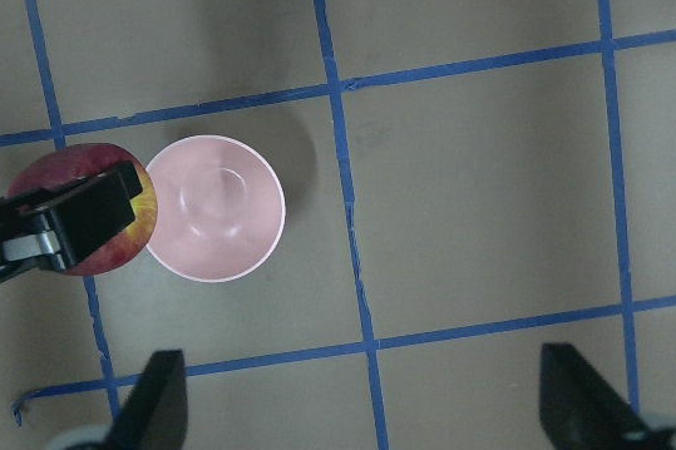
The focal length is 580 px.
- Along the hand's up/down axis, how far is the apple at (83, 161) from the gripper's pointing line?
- 35 mm up
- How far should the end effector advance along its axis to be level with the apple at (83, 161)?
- 165 mm
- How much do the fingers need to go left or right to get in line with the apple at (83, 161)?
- 142 mm left
